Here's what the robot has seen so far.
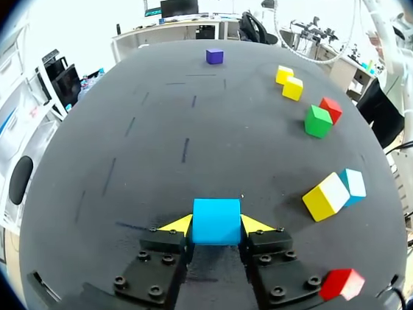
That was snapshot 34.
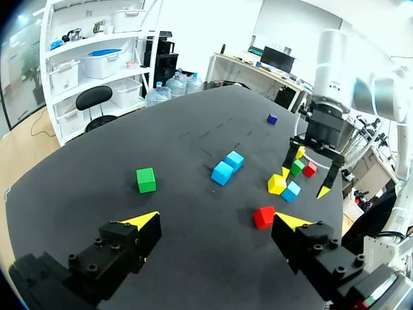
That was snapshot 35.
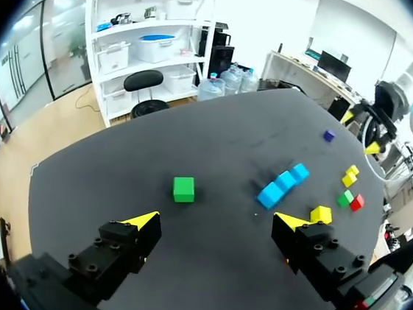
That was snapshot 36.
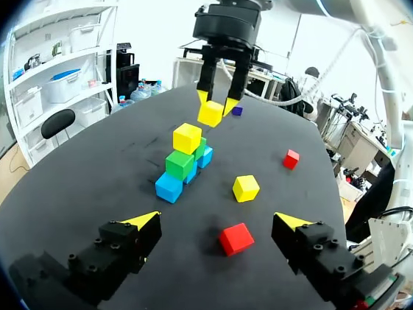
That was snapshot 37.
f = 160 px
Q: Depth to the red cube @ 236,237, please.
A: It's 16.4 cm away.
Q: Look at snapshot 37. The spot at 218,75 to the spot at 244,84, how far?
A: ~327.8 cm
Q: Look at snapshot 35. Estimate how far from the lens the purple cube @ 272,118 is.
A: Looks like 55.0 cm.
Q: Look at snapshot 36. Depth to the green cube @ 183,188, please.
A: Approximately 22.6 cm.
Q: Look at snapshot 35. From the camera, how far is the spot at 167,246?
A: Maybe 19.7 cm.
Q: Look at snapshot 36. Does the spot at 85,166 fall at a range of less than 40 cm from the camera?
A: yes
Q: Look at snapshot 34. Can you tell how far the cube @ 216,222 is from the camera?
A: 9.3 cm, roughly.
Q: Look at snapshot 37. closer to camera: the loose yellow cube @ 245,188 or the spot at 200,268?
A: Should be the spot at 200,268.
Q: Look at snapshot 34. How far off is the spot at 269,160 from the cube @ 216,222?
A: I get 9.4 cm.
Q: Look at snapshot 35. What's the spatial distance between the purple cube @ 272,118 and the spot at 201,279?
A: Approximately 56.1 cm.
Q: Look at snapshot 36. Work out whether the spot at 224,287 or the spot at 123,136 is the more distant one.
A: It would be the spot at 123,136.
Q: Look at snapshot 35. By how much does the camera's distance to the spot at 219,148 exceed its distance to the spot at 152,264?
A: by 21.6 cm
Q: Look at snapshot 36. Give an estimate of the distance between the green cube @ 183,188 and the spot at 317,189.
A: About 29.5 cm apart.
